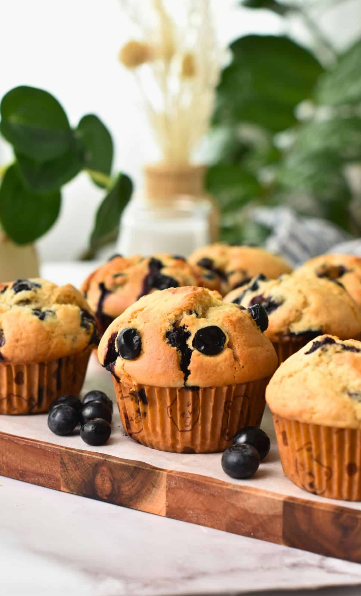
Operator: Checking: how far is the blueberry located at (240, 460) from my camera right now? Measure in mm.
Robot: From where the picture was taken, the blueberry located at (240, 460) is about 387 millimetres away.
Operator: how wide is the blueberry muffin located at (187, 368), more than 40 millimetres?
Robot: yes
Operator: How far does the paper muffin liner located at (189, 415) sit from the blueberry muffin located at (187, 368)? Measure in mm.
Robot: The vector from the blueberry muffin located at (187, 368) to the paper muffin liner located at (189, 415) has a length of 20 millimetres.
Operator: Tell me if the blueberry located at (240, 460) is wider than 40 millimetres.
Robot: no
